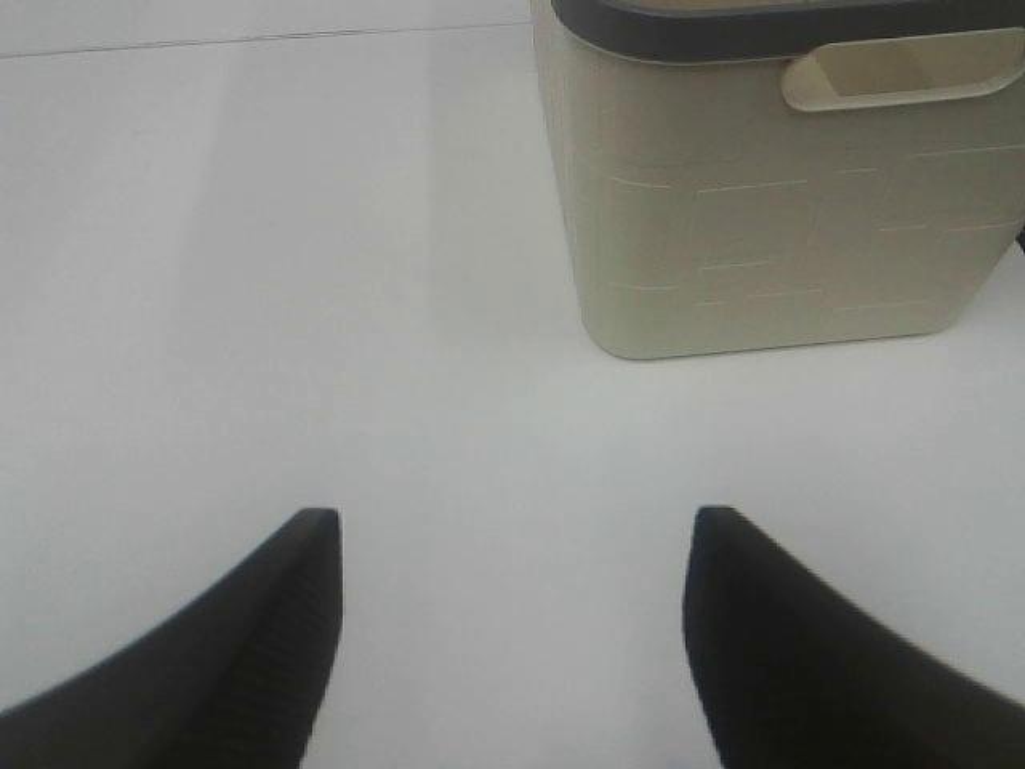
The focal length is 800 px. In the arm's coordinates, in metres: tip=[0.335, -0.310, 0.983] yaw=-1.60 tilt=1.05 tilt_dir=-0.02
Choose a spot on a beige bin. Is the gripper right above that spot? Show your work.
Beige bin: at (755, 210)
Where the gripper would land: below the image
Gap right in the image ≈ 0.109 m
Gap up in the image ≈ 0.221 m
Image right, in the arm's axes = (cos(yaw), sin(yaw)) = (cos(-1.60), sin(-1.60)) = (-0.029, -1.000)
Image up, in the arm's axes = (-sin(yaw), cos(yaw)) = (1.000, -0.029)
Move = gap right · image right + gap up · image up = 0.109 · (-0.029, -1.000) + 0.221 · (1.000, -0.029) = (0.218, -0.115) m
Target = tip + move = (0.335, -0.310) + (0.218, -0.115) = (0.553, -0.425) m
Length of the move = √(0.218² + (-0.115)²) = 0.246 m
Lined up (within 0.02 m)? 0.246 ≥ 0.02, so no
